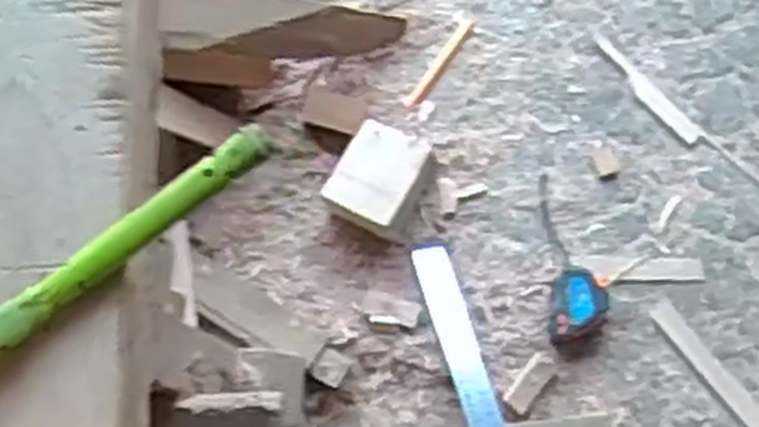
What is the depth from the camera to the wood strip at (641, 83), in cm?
135.2
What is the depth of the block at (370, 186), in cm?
124.1
